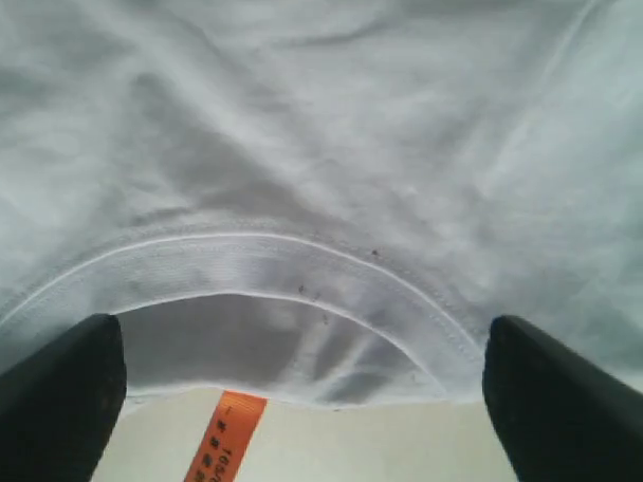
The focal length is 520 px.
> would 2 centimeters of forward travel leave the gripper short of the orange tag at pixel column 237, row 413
Yes.
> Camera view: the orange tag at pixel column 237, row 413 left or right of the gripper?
left
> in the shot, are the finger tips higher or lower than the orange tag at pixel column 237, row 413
Higher.
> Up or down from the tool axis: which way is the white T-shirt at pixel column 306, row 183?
up
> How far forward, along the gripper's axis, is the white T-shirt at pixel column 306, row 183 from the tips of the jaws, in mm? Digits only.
59
